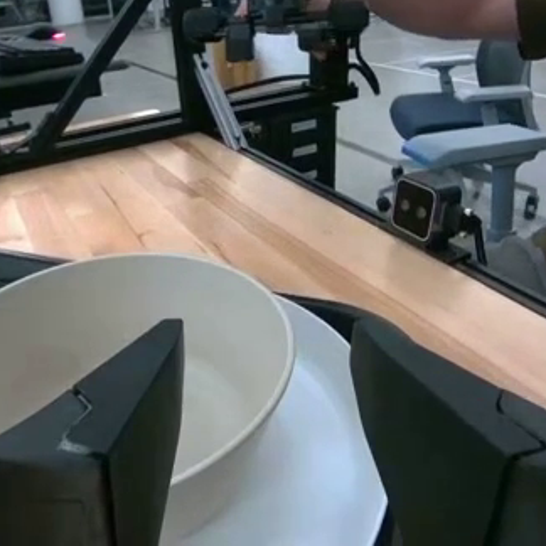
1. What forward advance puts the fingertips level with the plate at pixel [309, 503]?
3.8 inches.
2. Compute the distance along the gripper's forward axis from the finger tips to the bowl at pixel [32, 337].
7.0 inches.
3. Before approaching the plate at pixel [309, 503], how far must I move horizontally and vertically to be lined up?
Right 1.2 inches, then down 5.4 inches.
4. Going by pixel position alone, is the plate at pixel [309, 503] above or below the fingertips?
Below.
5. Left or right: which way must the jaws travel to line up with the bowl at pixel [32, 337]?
Left.
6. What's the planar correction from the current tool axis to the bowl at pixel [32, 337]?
Left 4.6 inches, then down 3.9 inches.
